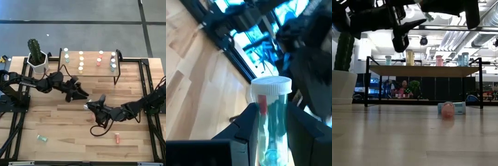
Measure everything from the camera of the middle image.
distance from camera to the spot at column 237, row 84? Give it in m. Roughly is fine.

roughly 0.58 metres

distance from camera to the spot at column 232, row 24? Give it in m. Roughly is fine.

roughly 0.50 metres

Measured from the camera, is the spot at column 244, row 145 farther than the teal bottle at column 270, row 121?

no

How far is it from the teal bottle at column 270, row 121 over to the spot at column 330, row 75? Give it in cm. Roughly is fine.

roughly 11 centimetres

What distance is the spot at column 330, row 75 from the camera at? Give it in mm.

roughly 167 millimetres

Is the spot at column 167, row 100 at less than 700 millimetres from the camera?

yes

